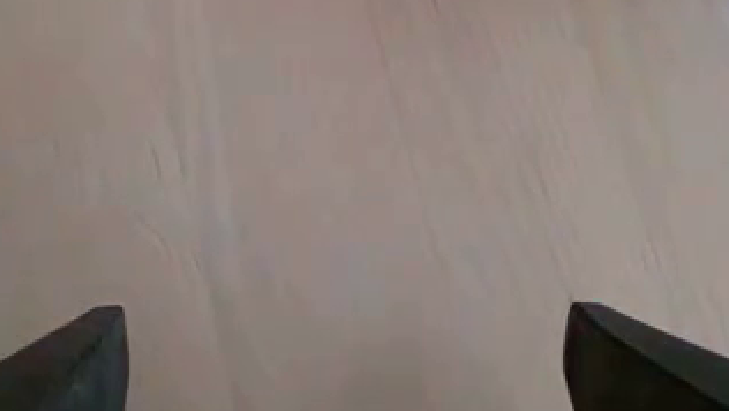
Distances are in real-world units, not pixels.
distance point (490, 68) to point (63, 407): 119 mm
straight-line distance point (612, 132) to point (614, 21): 26 mm
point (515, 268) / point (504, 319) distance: 11 mm
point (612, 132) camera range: 170 mm
